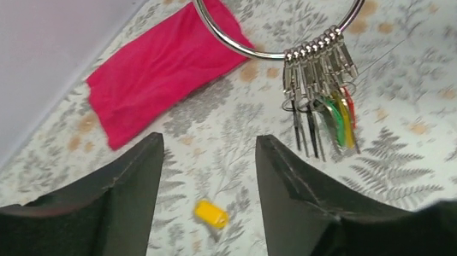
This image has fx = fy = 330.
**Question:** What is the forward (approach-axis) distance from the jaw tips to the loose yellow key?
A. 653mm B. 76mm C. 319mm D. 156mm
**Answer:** B

